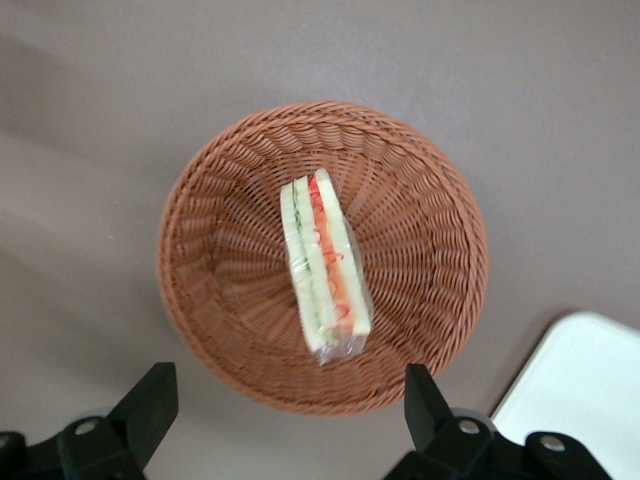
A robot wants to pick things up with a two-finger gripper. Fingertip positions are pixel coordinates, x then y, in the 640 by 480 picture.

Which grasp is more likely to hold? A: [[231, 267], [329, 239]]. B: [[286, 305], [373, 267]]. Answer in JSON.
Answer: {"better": "B", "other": "finger_hits_object"}

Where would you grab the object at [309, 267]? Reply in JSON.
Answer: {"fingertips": [[279, 278], [366, 247]]}

